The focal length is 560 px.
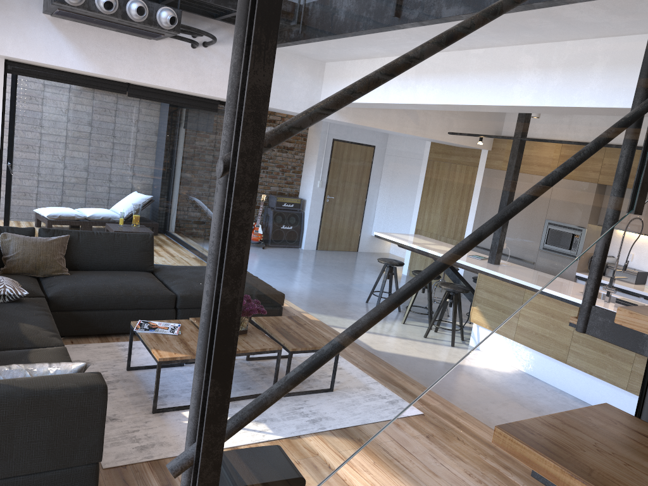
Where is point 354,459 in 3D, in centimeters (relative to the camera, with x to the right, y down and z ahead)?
(17, 117, 317)

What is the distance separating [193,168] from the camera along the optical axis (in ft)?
21.8

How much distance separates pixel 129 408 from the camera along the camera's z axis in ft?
10.9

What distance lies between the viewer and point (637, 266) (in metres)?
7.00

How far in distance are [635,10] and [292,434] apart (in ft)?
2.79

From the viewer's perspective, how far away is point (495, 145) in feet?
2.64

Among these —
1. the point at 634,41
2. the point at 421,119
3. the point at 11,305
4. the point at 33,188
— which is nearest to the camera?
the point at 421,119

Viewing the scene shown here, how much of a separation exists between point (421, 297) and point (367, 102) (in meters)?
0.29

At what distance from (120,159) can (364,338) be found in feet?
20.5

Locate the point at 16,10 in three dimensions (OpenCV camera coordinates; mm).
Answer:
(-2623, -2059, 4790)

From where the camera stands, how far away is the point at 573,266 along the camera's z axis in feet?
23.2

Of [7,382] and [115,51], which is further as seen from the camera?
[115,51]

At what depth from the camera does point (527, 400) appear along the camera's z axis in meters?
4.94

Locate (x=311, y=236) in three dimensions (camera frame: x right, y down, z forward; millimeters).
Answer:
(-16, -18, 674)

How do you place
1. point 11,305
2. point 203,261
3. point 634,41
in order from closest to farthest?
point 634,41, point 11,305, point 203,261

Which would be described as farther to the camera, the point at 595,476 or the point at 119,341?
the point at 119,341

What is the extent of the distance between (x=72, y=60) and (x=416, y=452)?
4.44 meters

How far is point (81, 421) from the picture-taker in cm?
232

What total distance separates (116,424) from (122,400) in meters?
0.28

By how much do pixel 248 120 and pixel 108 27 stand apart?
5.19 meters

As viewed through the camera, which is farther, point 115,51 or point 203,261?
point 203,261

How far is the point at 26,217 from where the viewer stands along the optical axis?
20.6 feet

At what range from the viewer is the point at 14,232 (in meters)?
4.52
